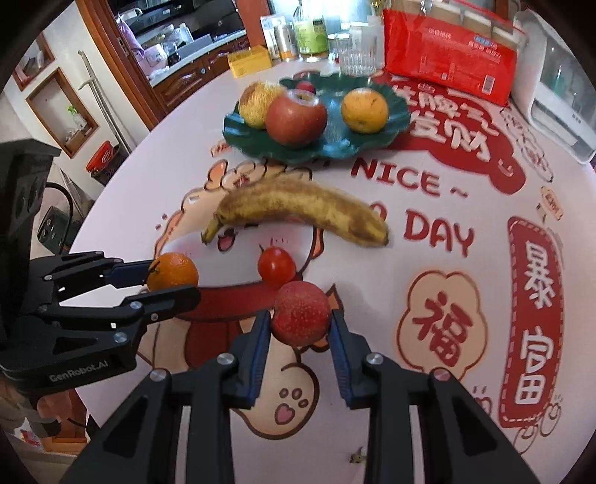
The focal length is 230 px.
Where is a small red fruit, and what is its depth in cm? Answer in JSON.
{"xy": [303, 309], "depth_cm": 10.5}
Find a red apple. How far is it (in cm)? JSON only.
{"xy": [297, 115], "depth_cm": 19.0}
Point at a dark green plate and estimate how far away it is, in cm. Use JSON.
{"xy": [338, 142], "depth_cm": 22.6}
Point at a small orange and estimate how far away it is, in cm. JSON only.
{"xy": [172, 269], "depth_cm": 13.4}
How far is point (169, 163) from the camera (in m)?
0.287
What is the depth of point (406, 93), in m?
0.279
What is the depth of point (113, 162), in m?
0.858
